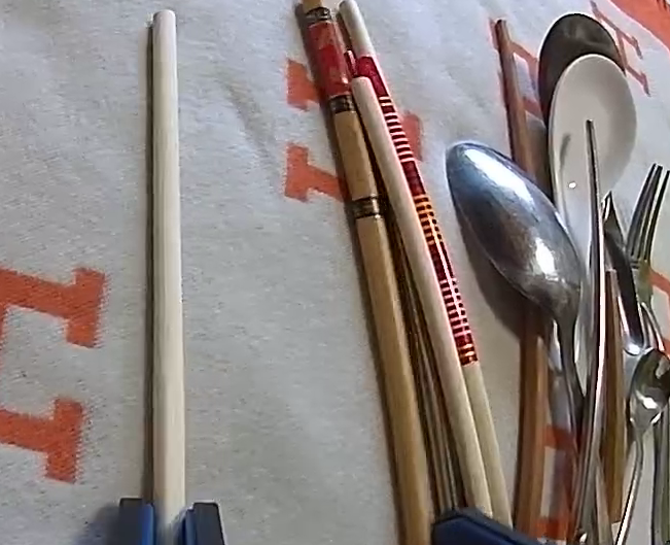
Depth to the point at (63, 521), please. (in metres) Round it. 0.10 m
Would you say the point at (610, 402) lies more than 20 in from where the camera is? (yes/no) No
